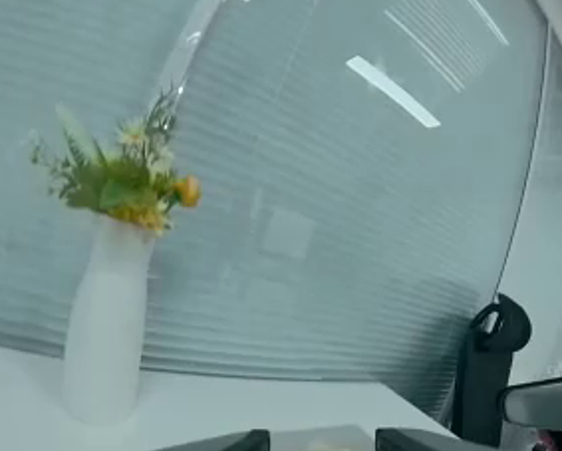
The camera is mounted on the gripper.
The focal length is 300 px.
Let me know the depth of the spot at 467,358. (in cm) Just the number.
62.2
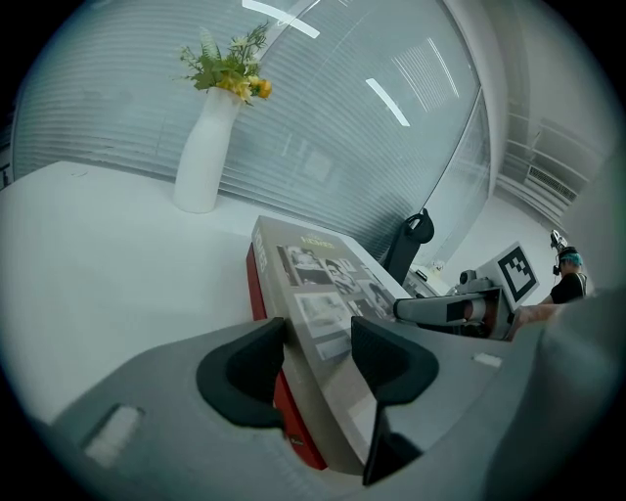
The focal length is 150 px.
Let me know the depth of the spot at 444,286. (in cm) Just the number.
124.0
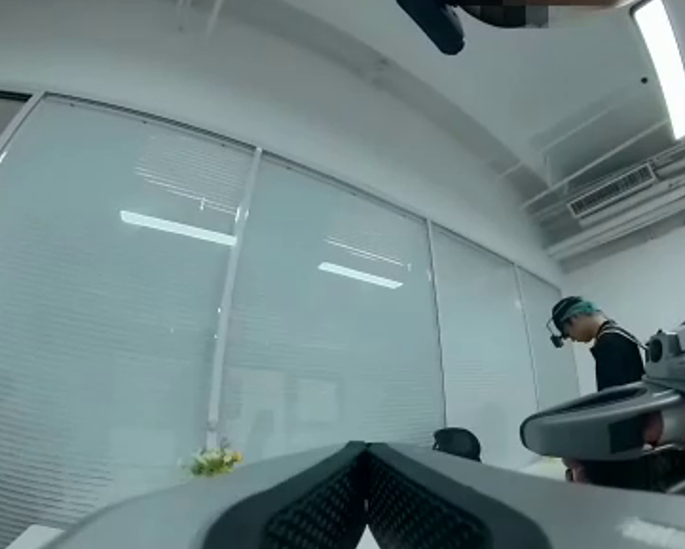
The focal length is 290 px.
Let me know the depth of the spot at 515,413. (in cm) Just the number.
162.5
